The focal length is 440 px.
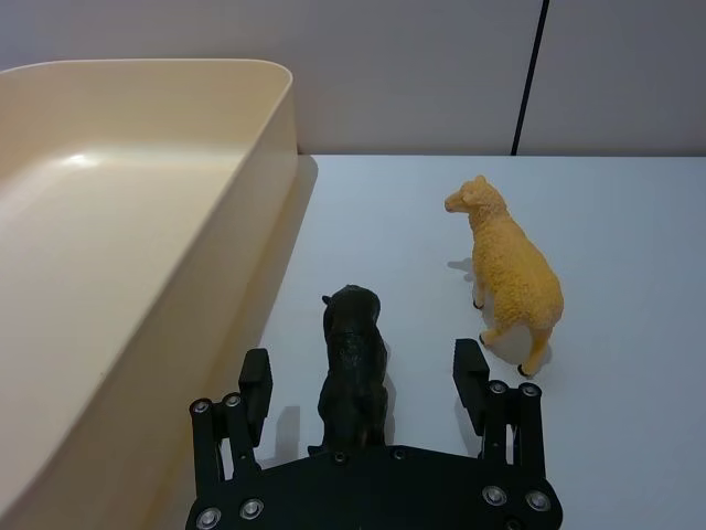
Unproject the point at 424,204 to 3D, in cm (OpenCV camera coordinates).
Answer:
(5.1, -4.4, 32.0)

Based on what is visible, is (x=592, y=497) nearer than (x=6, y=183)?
Yes

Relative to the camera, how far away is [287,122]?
0.291 meters

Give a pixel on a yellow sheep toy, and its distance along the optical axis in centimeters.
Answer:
(510,271), 19.2 centimeters

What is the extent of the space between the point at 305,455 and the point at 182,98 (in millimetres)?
295

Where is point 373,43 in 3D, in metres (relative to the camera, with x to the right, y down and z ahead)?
(0.014, -0.167, 0.326)

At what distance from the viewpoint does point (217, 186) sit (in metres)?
0.352

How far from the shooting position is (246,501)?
0.103 m

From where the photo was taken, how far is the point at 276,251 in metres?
0.285

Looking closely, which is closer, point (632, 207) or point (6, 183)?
point (632, 207)

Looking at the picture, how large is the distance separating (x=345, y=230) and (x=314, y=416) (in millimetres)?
139

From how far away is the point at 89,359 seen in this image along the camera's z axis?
242 millimetres

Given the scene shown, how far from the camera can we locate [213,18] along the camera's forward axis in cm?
32.1

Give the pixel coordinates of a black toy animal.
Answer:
[353, 369]

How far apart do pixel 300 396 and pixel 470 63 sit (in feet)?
0.903

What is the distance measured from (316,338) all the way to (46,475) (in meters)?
0.135

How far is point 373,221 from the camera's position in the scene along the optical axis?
12.05 inches

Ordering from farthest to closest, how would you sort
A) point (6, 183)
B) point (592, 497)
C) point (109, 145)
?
point (109, 145) → point (6, 183) → point (592, 497)

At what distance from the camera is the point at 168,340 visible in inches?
6.33
